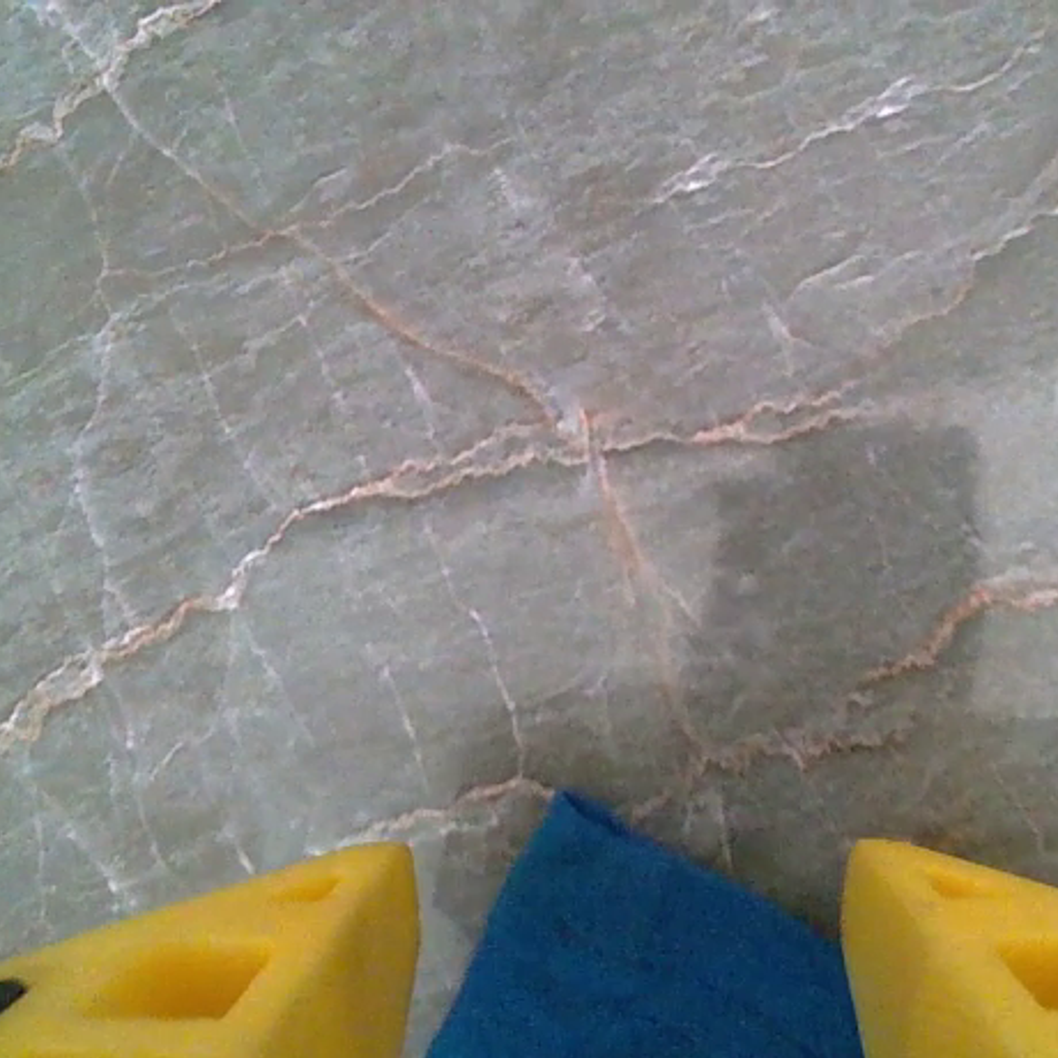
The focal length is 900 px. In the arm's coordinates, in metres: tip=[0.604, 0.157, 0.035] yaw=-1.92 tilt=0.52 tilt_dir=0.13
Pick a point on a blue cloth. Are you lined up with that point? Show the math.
Blue cloth: pixel (629, 978)
Going straight down, the gripper lands at: (645, 860)
Offset right in the picture ≈ -0.002 m
Offset up in the picture ≈ -0.013 m
Picture right, in the arm's axes = (cos(yaw), sin(yaw)) = (cos(-1.92), sin(-1.92)) = (-0.342, -0.940)
Picture up, in the arm's axes = (-sin(yaw), cos(yaw)) = (0.940, -0.342)
Move = offset right · picture right + offset up · picture up = -0.002 · (-0.342, -0.940) + (-0.013) · (0.940, -0.342) = (-0.012, 0.006) m
New position = tip + move = (0.604, 0.157) + (-0.012, 0.006) = (0.592, 0.163) m
Length of the move = √((-0.012)² + 0.006²) = 0.013 m
Lined up (within 0.02 m)? 0.013 < 0.02, so yes
